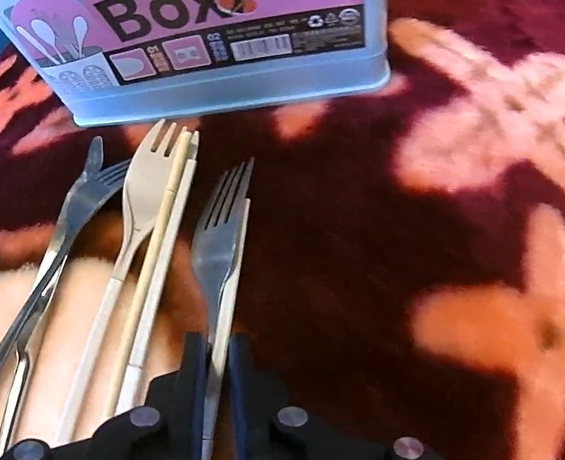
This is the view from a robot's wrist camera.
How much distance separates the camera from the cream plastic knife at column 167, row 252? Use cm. 13.9 cm
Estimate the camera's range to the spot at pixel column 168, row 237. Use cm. 14.2 cm
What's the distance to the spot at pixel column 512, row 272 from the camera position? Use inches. 4.8 in
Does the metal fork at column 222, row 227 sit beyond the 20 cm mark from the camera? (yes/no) no
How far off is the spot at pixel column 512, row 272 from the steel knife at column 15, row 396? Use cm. 20.8 cm
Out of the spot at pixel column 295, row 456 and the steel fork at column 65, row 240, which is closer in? the spot at pixel column 295, row 456
